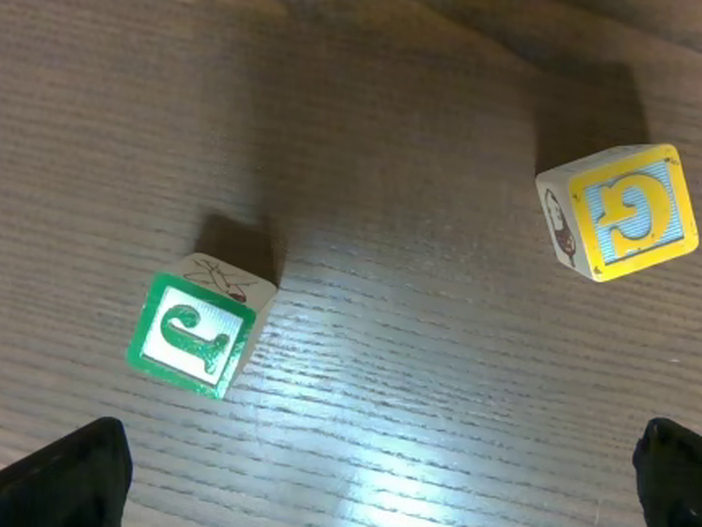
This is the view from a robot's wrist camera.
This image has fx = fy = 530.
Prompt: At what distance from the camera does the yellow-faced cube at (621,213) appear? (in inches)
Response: 5.3 inches

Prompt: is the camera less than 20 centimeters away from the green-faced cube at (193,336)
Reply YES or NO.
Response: YES

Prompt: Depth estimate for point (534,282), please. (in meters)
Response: 0.170 meters

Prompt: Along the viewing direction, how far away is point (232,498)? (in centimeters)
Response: 19.1 centimeters

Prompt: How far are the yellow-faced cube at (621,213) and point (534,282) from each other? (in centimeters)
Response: 4.2 centimeters

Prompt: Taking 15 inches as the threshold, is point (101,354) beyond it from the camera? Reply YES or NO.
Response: NO

